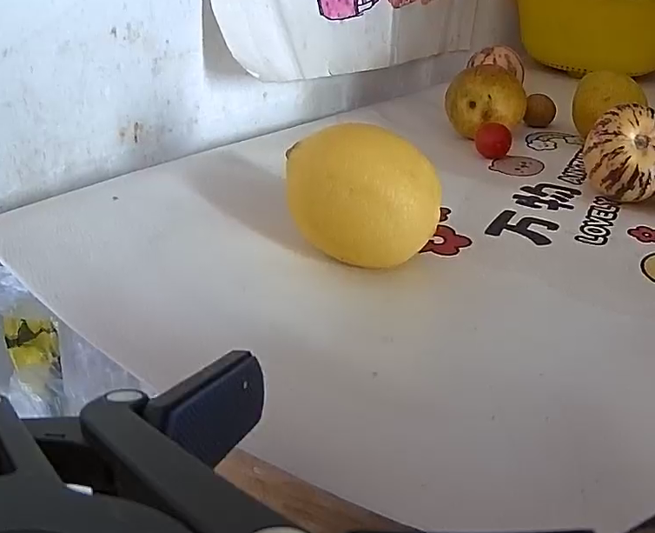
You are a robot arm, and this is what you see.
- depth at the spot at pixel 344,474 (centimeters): 16
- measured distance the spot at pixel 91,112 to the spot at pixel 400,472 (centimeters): 22
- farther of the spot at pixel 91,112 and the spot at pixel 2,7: spot at pixel 91,112
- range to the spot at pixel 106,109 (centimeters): 29
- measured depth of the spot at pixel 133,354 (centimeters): 19
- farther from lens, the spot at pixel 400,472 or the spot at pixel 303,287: spot at pixel 303,287
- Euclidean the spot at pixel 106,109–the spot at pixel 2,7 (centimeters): 8
